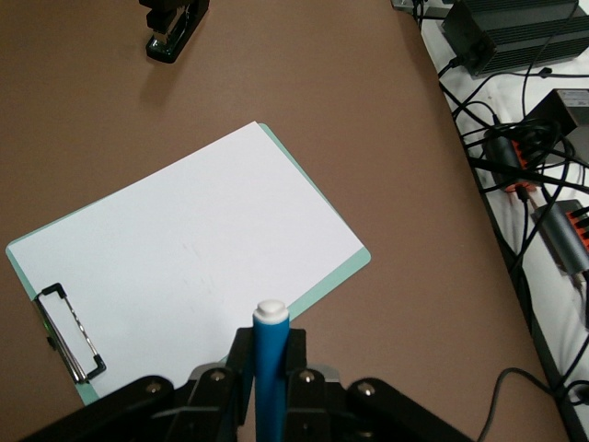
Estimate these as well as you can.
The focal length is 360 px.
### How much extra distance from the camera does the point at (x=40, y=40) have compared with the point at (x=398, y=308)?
6.1 cm.

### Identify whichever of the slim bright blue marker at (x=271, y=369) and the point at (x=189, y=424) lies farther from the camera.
The slim bright blue marker at (x=271, y=369).

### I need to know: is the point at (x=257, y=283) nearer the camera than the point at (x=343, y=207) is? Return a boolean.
True

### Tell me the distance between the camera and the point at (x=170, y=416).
10.6 cm.

